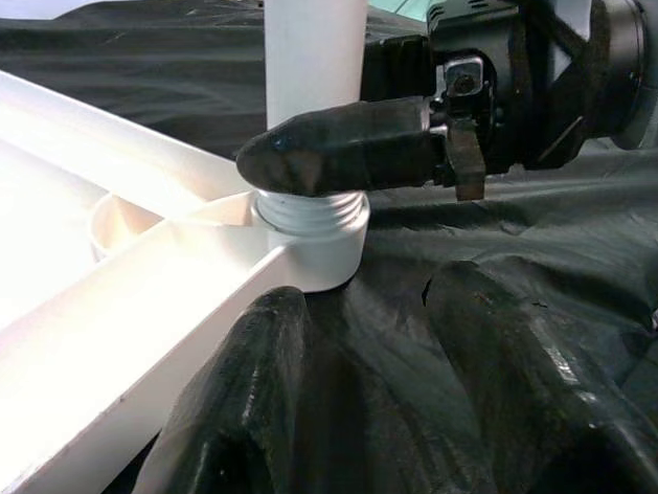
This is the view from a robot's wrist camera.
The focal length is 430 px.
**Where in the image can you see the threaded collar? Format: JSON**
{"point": [310, 214]}

